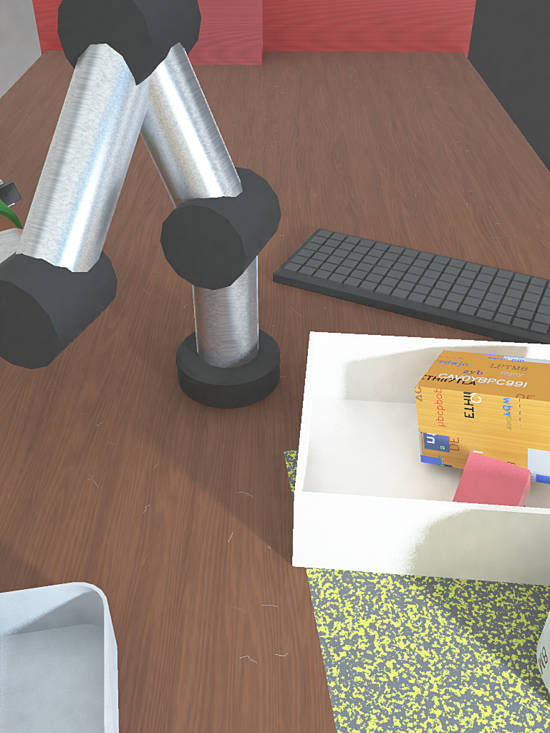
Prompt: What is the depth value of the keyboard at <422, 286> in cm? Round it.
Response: 84

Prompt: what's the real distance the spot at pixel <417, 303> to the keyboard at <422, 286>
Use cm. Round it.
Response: 3

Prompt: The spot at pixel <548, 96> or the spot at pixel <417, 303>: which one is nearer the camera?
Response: spot at pixel <417, 303>

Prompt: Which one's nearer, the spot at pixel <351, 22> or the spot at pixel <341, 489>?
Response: spot at pixel <341, 489>

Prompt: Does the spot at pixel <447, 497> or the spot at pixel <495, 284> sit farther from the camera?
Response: spot at pixel <495, 284>

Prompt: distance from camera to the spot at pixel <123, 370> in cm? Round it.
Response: 75

